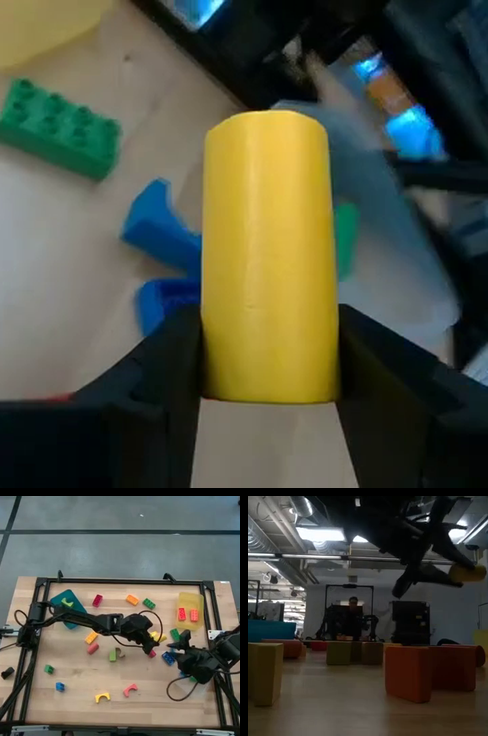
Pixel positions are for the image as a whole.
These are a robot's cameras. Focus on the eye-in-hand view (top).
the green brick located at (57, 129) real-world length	0.063 m
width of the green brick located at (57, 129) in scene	0.035 m
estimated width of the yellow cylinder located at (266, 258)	0.028 m
